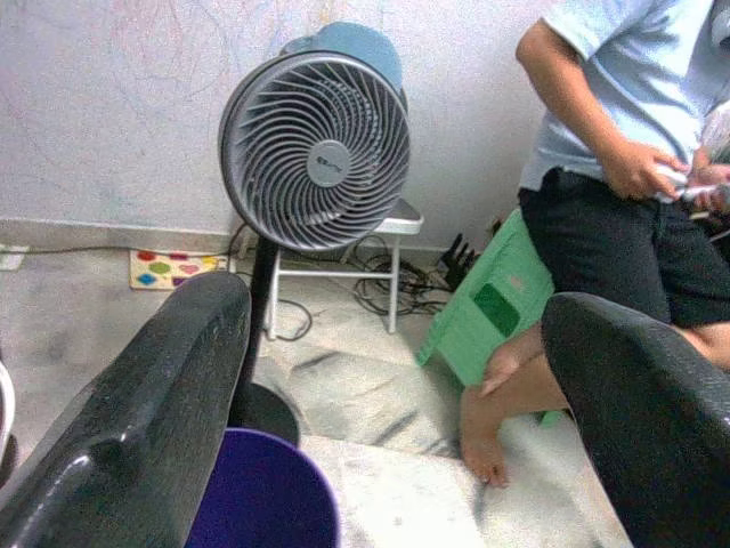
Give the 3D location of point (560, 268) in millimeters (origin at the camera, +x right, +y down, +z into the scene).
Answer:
(390, -13, 931)

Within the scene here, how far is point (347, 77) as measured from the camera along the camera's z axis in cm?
56.4

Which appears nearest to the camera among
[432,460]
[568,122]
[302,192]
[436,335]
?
[302,192]

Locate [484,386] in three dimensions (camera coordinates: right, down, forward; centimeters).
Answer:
(26.3, 24.8, 103.6)

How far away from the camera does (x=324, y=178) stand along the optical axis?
601 mm

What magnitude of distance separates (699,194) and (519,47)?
507 mm

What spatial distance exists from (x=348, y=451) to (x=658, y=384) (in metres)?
1.035

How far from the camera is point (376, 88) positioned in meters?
0.585

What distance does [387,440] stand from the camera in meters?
1.089

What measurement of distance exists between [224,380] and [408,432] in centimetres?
111.7

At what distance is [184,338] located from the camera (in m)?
0.070

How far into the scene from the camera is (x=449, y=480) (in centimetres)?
105.5

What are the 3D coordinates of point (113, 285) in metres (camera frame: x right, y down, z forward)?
(-0.665, 0.028, 1.220)

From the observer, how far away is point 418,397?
123.8cm

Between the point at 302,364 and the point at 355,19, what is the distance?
0.954 metres

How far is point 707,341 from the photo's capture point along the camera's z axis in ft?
3.318

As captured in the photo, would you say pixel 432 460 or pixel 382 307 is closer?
pixel 432 460

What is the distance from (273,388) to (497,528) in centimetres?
58.2

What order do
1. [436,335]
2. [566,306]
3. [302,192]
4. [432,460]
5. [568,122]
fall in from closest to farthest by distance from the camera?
[566,306], [302,192], [568,122], [432,460], [436,335]

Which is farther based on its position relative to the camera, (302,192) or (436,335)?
(436,335)

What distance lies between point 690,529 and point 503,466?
3.765 ft

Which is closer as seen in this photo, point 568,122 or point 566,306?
point 566,306

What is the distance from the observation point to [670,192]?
2.728 ft
